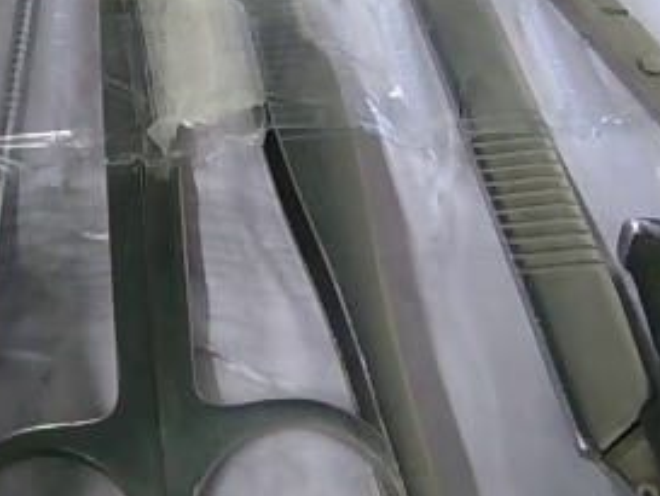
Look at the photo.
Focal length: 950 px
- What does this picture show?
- It shows a close-up of metal instruments laid out on a pale surface, partly covered by clear plastic.
- Between pixel (x=373, y=419) and the instruments at (x=153, y=267), how far is it in centimetres? Roughly is fine. Format: JSON
- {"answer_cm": 3}
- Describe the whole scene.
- Several metal tools lie side by side on a pale surface, with clear, shiny plastic or tape across their upper parts. One on the left has looped handles like scissors, a smooth flat one is in the middle, and one on the right has a ridged grip.
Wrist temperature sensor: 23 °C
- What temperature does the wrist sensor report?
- The wrist sensor reports 23 °C.
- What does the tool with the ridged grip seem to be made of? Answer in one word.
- Metal
- is pixel (x=608, y=405) closer than 5 cm to the camera
Format: JSON
- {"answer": false}
